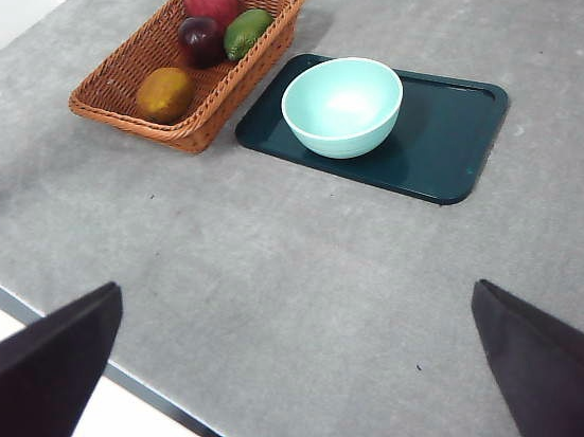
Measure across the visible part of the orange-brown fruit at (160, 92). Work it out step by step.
Actual size ≈ 5.8 cm
Edges: (142, 83), (187, 106)
Size in pixels = √((187 - 142)² + (106 - 83)²) = 51 px
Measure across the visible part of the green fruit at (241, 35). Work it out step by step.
Actual size ≈ 7.4 cm
Edges: (226, 54), (263, 9)
Size in pixels = √((263 - 226)² + (54 - 9)²) = 58 px
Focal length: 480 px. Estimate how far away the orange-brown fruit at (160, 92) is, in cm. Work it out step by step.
Distance from the camera = focal length · actual size / size in pixels = 480 · 5.8 / 51 = 54.6 cm
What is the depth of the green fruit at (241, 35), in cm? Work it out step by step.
Distance from the camera = focal length · actual size / size in pixels = 480 · 7.4 / 58 = 61.2 cm
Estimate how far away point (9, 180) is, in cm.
58.6
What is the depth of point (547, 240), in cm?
39.6
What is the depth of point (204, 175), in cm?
52.5
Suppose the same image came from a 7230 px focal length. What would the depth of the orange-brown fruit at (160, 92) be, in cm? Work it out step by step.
Distance from the camera = focal length · actual size / size in pixels = 7230 · 5.8 / 51 = 822.2 cm
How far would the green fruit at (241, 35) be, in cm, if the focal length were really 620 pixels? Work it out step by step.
Distance from the camera = focal length · actual size / size in pixels = 620 · 7.4 / 58 = 79.1 cm
